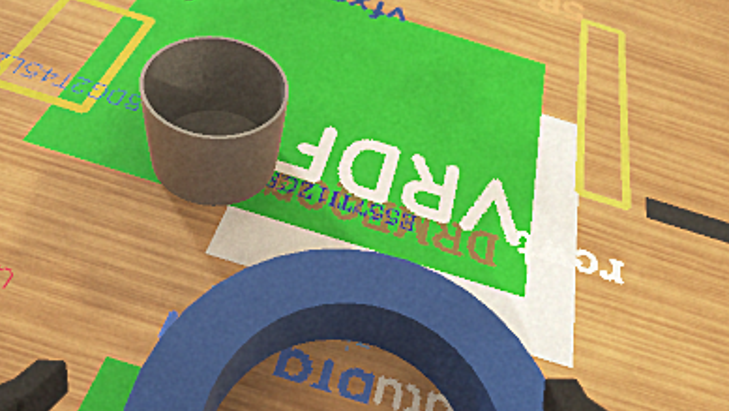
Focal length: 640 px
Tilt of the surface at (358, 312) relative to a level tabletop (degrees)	88
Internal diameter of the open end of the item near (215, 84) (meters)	0.043
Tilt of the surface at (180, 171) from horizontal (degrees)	88
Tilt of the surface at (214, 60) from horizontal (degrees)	89
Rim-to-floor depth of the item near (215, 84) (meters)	0.033
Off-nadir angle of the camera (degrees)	38
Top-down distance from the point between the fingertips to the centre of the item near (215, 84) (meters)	0.105
